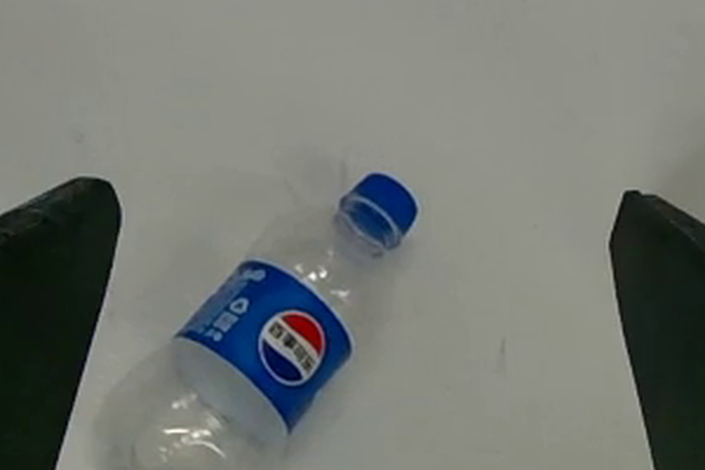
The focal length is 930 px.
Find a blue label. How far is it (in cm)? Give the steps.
Location: (269, 325)
Edges: (218, 289), (326, 380)
Apparent span = √((326 - 218)² + (380 - 289)²) = 141 px
Real span ≈ 5.3 cm
Depth = focal length · real span / apparent span = 930 · 5.3 / 141 = 35.0 cm
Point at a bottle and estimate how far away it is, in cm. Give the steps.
Location: (205, 412)
Edges: (211, 295), (321, 388)
Apparent span = √((321 - 211)² + (388 - 295)²) = 144 px
Real span ≈ 5.3 cm
Depth = focal length · real span / apparent span = 930 · 5.3 / 144 = 34.2 cm
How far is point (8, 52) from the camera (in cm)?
41.6
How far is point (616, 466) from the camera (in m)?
0.417
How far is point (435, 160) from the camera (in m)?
0.465
